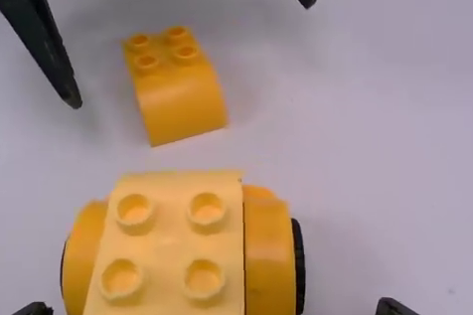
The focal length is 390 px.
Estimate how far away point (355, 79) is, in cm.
17.4
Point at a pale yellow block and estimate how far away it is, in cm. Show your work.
Location: (170, 263)
Opposite edges: (99, 248), (242, 248)
Apparent size = 242 - 99 = 143 px
Actual size ~ 3.0 cm
Distance = focal length * actual size / apparent size = 390 * 3.0 / 143 = 8.2 cm
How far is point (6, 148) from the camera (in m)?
0.165
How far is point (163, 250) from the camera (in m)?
0.082
